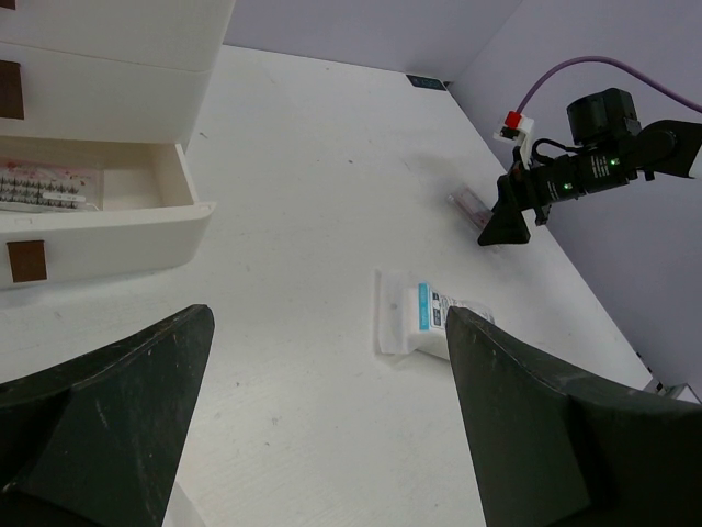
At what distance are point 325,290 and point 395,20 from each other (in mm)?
518

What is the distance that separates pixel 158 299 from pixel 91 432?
31.6 cm

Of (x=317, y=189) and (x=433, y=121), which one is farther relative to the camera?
(x=433, y=121)

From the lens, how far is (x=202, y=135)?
499 mm

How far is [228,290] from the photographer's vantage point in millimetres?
414

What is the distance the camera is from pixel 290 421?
14.86 inches

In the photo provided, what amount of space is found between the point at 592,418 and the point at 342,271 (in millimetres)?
435

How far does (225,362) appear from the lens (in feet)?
1.23

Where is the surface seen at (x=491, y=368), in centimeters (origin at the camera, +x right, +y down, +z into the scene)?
(3.7, 2.5, 10.6)

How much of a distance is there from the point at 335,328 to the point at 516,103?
2.248ft

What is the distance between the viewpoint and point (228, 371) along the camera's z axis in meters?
0.37

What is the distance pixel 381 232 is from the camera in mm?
566

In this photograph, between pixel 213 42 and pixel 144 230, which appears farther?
pixel 144 230

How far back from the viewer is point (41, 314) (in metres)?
0.32

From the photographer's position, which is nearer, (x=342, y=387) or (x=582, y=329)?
(x=342, y=387)

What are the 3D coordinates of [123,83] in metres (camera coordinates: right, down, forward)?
(-0.155, -0.129, 0.300)

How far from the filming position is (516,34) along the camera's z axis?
33.44 inches

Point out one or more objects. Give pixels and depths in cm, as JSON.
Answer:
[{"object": "open drawer", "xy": [110, 220], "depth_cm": 30.9}]
